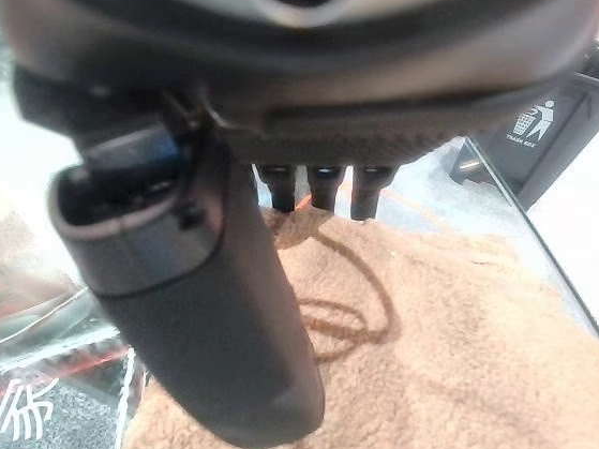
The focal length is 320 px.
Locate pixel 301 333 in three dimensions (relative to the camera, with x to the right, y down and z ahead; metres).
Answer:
(0.001, 0.032, 0.093)

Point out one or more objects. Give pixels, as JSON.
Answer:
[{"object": "dark bin", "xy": [556, 109]}]

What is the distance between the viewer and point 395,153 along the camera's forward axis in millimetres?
62

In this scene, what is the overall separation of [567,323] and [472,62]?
200 mm

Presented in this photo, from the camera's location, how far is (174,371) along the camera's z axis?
7.1cm

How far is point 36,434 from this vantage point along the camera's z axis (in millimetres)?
145

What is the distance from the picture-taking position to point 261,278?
0.228ft

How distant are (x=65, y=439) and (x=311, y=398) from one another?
0.128 m

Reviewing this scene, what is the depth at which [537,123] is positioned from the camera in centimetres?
76.2

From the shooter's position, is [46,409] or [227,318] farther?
[46,409]

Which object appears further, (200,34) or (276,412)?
(276,412)

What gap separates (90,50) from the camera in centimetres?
4.5

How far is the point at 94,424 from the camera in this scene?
0.151 meters

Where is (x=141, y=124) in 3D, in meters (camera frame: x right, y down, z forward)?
(-0.024, -0.015, 0.051)

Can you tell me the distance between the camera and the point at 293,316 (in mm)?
88

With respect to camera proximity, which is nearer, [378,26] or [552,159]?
[378,26]

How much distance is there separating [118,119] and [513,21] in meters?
0.055
